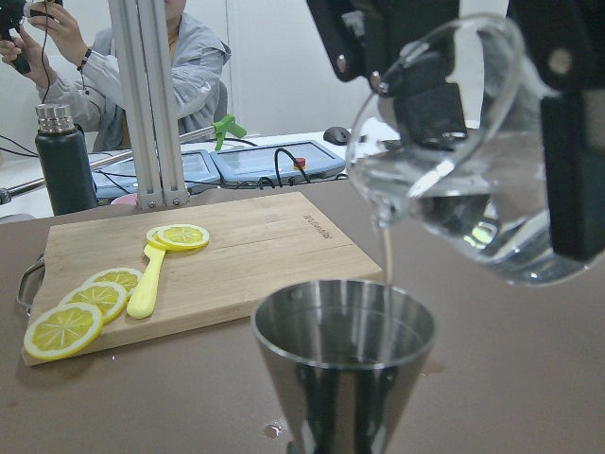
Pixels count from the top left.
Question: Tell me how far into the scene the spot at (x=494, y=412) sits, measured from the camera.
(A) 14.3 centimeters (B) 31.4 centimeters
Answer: (B) 31.4 centimeters

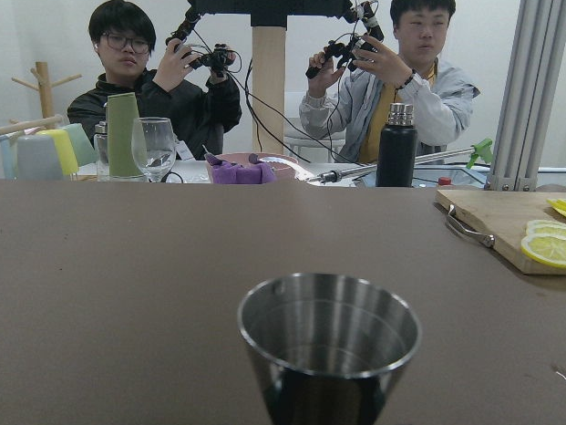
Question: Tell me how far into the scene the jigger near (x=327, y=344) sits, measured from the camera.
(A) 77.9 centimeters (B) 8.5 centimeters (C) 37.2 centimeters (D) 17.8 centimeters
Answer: (D) 17.8 centimeters

